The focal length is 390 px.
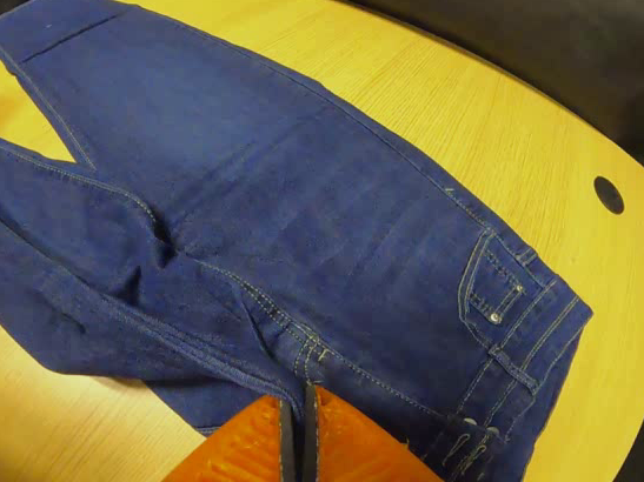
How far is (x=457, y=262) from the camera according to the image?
10.76 inches

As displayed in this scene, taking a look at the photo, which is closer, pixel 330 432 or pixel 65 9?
pixel 330 432

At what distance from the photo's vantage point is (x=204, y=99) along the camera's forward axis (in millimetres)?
313

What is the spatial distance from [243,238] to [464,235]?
172mm

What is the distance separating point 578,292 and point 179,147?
1.261 feet

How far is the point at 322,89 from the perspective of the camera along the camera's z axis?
1.142 feet

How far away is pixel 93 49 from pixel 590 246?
2.018ft

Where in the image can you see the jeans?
(250, 205)

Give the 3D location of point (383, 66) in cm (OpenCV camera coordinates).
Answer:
(7.7, -23.7, 40.7)

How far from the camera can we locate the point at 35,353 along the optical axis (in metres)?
0.174

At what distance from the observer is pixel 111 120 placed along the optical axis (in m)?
0.286

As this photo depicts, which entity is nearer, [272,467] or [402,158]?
[272,467]

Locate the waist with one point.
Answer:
(509, 357)

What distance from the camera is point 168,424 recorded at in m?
0.185

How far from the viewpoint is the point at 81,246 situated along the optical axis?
8.73 inches

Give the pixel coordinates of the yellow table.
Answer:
(579, 463)

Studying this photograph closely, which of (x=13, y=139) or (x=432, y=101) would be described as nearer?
(x=13, y=139)

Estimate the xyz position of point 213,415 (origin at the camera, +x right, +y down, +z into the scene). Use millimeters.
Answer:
(-59, 111, 185)

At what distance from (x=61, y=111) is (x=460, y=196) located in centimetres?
38.8

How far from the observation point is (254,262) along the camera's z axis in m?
0.244
